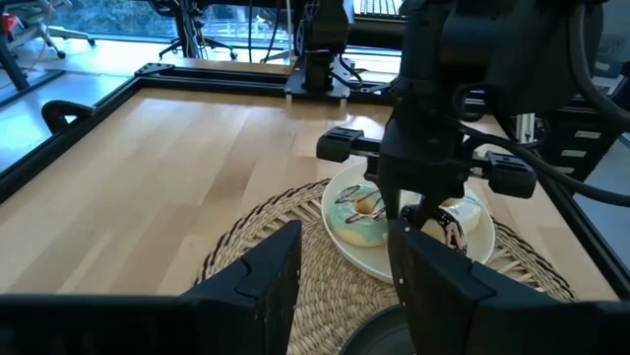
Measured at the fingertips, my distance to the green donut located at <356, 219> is 24 cm.
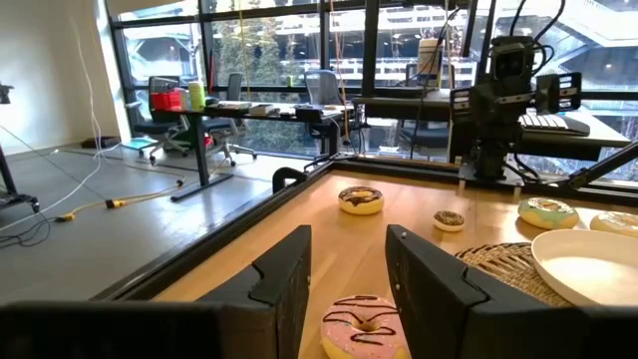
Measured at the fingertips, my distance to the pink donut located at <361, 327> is 22 cm.
